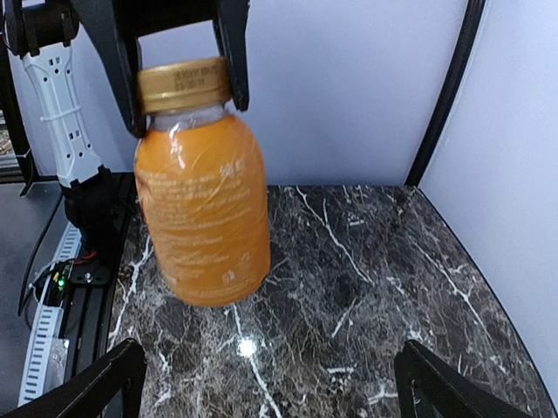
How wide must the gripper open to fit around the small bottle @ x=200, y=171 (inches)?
2.2in
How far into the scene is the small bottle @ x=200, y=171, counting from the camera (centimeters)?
10.9cm
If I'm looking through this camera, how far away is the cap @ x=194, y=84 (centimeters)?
10.0cm
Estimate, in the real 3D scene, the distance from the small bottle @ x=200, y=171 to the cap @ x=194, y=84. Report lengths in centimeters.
3.3cm
